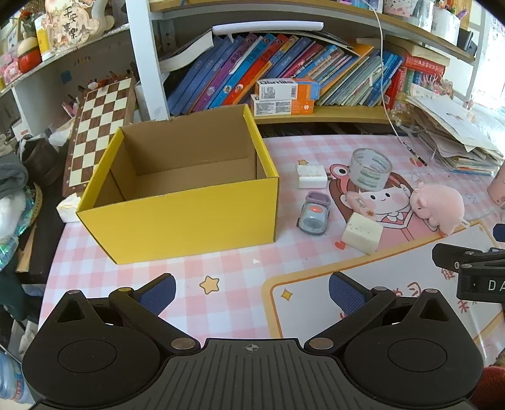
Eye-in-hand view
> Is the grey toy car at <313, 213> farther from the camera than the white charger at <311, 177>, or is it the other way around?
The white charger.
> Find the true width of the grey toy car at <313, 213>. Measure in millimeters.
39 millimeters.
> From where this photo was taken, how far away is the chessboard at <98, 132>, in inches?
15.1 inches.
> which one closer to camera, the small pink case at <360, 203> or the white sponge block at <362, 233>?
The white sponge block.
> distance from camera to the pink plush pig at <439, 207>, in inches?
11.9 inches.
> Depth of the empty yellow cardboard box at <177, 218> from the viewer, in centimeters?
25.5 centimeters.
